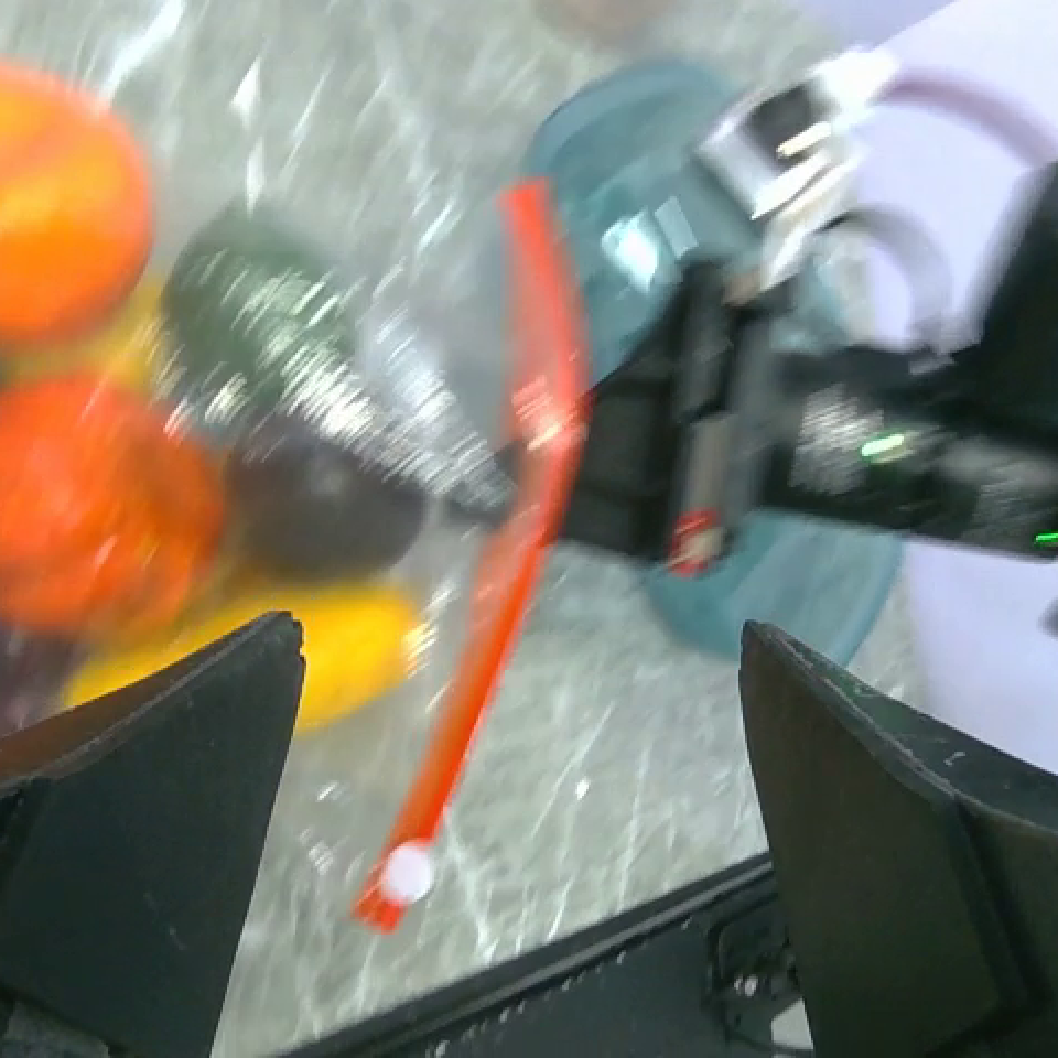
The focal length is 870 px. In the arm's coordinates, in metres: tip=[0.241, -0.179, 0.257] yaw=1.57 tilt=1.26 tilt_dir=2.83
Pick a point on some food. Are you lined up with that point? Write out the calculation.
Food: at (80, 508)
Spot straight below the gripper: (93, 696)
Offset right in the picture ~ -0.039 m
Offset up in the picture ~ 0.043 m
Picture right, in the arm's axes = (cos(yaw), sin(yaw)) = (cos(1.57), sin(1.57)) = (0.001, 1.000)
Picture up, in the arm's axes = (-sin(yaw), cos(yaw)) = (-1.000, 0.001)
Move = offset right * picture right + offset up * picture up = -0.039 * (0.001, 1.000) + 0.043 * (-1.000, 0.001) = (-0.043, -0.039) m
Target = tip + move = (0.241, -0.179) + (-0.043, -0.039) = (0.198, -0.218) m
Distance to move = sqrt((-0.043)**2 + (-0.039)**2) = 0.058 m
Lined up (within 0.02 m)? 0.058 >= 0.02, so no
